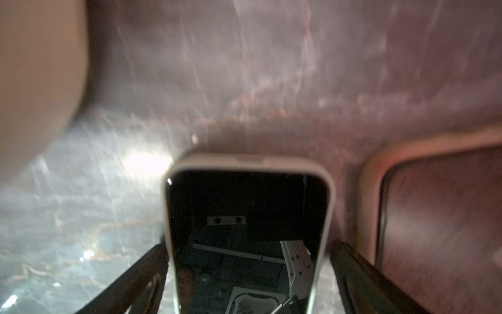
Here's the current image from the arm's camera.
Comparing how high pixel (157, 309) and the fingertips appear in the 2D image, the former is lower.
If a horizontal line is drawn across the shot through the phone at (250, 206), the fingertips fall below it.
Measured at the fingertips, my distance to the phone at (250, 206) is 1.2 in.
